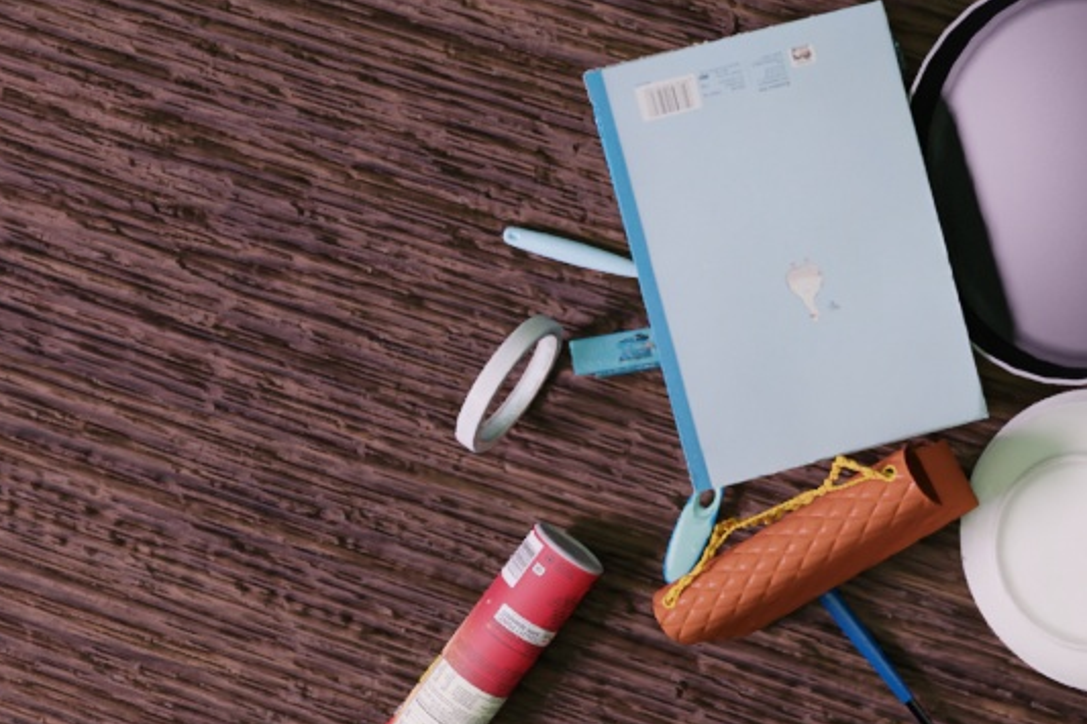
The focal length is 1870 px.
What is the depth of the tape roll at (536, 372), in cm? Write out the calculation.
Opposite edges: (556, 321), (460, 444)
Physical span ≈ 9.4 cm
Apparent span = √((556 − 460)² + (444 − 321)²) = 156 px
Distance = focal length × physical span ÷ apparent span = 1870 × 9.4 ÷ 156 = 112.7 cm
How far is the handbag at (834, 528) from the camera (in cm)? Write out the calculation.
Opposite edges: (658, 627), (959, 463)
Physical span ≈ 19.9 cm
Apparent span = √((959 − 658)² + (627 − 463)²) = 343 px
Distance = focal length × physical span ÷ apparent span = 1870 × 19.9 ÷ 343 = 108.5 cm
